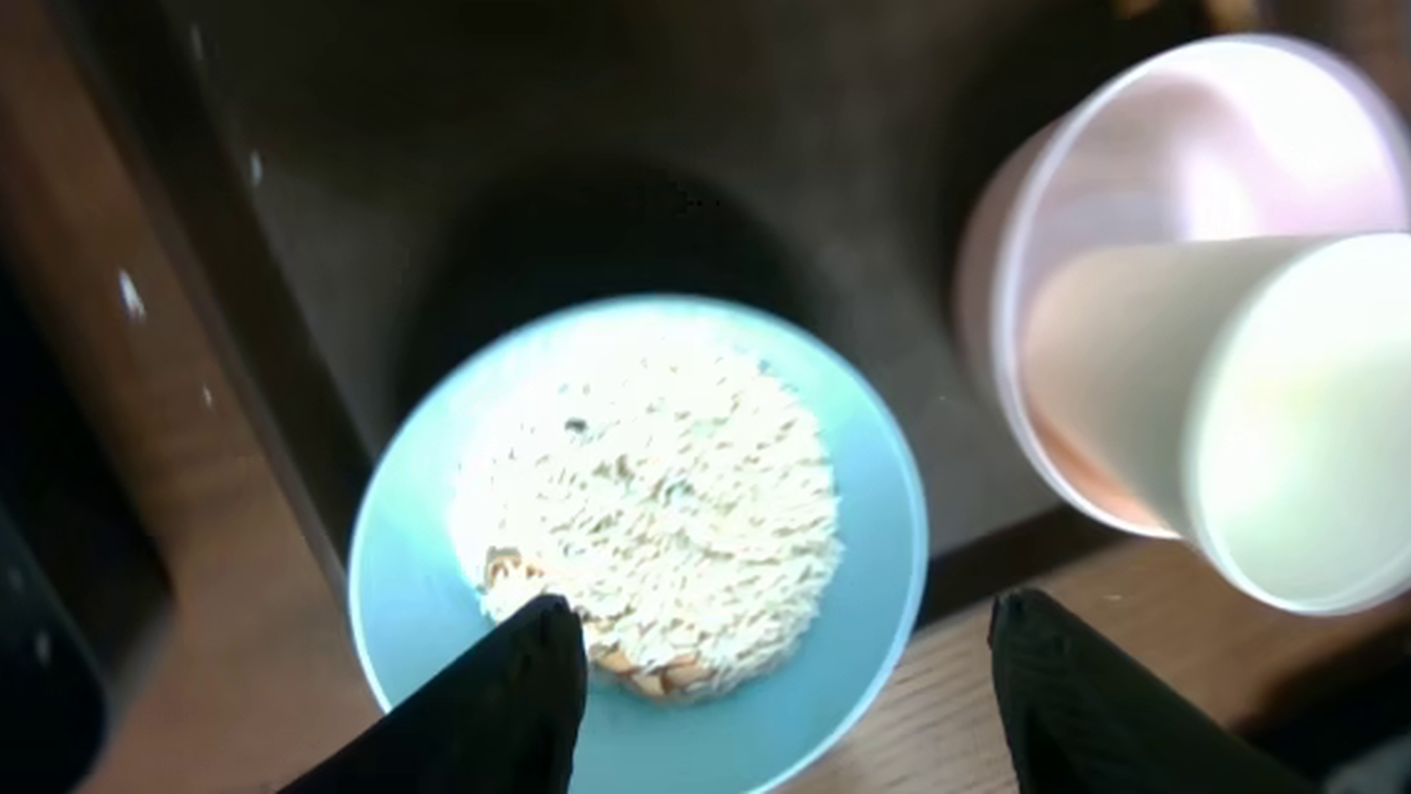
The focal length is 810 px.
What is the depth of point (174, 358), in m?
0.18
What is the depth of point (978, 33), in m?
0.21
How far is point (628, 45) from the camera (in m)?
0.19
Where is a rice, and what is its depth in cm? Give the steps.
Location: (643, 492)
Opposite edges: (497, 425), (823, 588)
Span in the image = √((823 - 497)² + (588 - 425)²) = 364 px
Actual span ≈ 9.2 cm
Distance from the camera = focal length × actual span / span in the image = 810 × 9.2 / 364 = 20.5 cm
